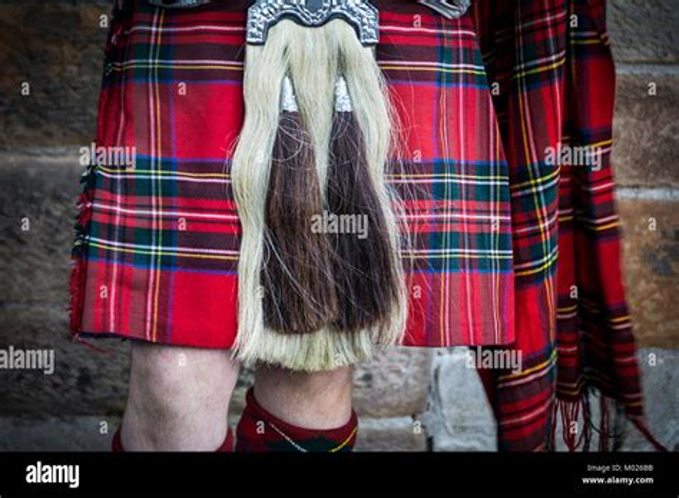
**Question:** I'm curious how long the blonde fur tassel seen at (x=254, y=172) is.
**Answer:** ~0.37 m

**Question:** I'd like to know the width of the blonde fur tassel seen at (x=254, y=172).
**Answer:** ~0.16 m

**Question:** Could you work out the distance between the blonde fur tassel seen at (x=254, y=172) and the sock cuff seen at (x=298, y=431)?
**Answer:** ~0.33 m

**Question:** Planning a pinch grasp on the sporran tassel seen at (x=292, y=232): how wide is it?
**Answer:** ~0.07 m

